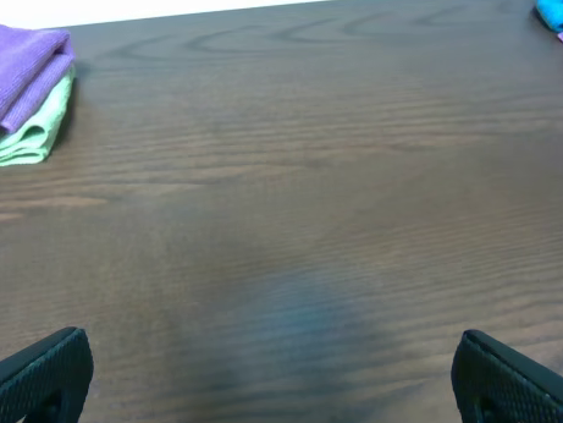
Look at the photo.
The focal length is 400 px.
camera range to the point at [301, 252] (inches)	10.8
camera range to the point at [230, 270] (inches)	10.3
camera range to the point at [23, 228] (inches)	11.1
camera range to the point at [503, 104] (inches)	15.9
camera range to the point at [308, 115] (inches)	15.1
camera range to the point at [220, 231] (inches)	11.2
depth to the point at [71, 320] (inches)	9.3
